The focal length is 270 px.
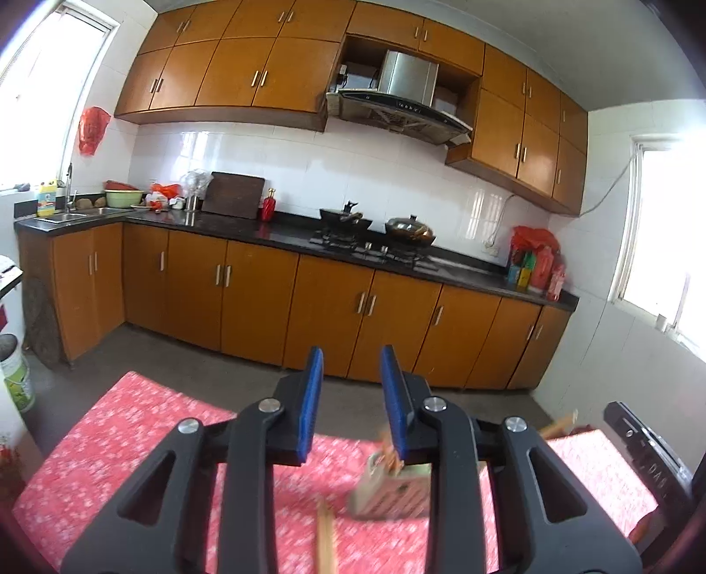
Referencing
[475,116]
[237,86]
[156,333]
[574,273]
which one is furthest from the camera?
[574,273]

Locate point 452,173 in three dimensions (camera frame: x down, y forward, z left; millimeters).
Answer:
(-839, 1759, -736)

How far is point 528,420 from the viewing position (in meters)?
1.43

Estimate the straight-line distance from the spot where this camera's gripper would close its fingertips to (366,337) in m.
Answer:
1.35

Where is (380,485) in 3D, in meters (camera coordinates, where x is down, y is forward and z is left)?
(0.205, 0.228, -0.029)

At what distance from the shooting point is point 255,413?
0.239 ft

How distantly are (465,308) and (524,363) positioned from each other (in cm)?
73.4

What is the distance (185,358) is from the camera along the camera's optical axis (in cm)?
133.6

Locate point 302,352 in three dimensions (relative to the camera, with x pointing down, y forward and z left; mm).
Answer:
(354, 1470, 273)

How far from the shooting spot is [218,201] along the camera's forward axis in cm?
163.4

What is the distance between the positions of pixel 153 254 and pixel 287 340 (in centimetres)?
93.5

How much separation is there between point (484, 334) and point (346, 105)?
159.5 cm

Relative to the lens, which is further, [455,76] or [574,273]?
[574,273]

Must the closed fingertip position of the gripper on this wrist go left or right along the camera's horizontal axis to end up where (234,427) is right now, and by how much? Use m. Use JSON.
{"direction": "left", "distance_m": 0.033}

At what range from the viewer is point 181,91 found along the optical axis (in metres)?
1.12

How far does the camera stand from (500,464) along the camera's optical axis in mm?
60

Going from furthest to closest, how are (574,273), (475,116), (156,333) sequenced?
(574,273)
(156,333)
(475,116)

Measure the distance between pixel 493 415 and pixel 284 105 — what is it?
89.66 inches

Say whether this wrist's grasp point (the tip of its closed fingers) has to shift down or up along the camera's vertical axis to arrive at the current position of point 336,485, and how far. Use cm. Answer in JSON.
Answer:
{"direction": "down", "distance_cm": 25.3}

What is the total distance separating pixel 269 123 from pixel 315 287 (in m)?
1.20

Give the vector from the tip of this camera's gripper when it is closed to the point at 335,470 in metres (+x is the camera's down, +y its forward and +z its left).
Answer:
(0.242, 0.217, 0.025)

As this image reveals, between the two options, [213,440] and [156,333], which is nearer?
[213,440]

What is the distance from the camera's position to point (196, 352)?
143.2 cm

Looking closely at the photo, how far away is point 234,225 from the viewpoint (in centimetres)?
142.9

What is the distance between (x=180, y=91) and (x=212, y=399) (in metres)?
1.85

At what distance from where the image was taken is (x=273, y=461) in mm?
65
